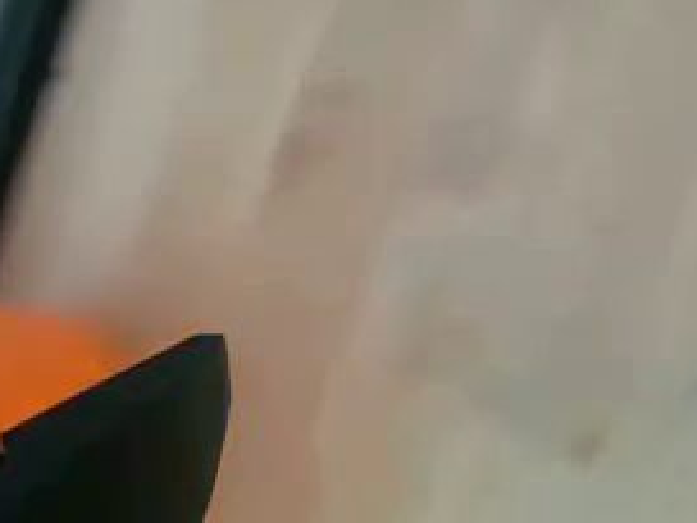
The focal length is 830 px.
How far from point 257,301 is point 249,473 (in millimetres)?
61

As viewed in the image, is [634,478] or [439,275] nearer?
[634,478]

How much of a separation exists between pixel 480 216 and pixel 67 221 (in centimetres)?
17.1

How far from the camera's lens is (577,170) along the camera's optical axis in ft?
0.841

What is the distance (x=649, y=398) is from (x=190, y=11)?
0.218m

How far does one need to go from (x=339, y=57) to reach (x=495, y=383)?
12.5 cm

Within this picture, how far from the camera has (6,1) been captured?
336 mm

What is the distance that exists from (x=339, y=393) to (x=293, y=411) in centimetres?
1.9

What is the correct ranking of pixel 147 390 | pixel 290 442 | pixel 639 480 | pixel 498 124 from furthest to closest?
pixel 290 442 > pixel 498 124 > pixel 639 480 > pixel 147 390

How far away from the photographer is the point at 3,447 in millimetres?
78

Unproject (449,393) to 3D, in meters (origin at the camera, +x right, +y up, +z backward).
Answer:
(0.034, -0.043, -0.273)

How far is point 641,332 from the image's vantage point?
24.7cm

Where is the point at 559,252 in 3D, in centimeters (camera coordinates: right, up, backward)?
(6.7, 0.3, -25.8)

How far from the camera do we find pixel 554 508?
257 millimetres

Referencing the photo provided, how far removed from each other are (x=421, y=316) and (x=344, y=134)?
0.069 metres

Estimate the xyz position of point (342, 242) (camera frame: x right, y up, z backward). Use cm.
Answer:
(-0.1, 0.7, -29.1)

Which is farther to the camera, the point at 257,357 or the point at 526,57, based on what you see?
the point at 257,357

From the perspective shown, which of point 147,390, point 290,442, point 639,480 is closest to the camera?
point 147,390

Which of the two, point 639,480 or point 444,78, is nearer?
point 639,480

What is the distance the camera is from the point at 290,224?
0.985 feet

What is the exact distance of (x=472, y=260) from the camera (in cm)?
27.1

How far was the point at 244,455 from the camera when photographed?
1.000ft

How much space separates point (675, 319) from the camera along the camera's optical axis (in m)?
0.243
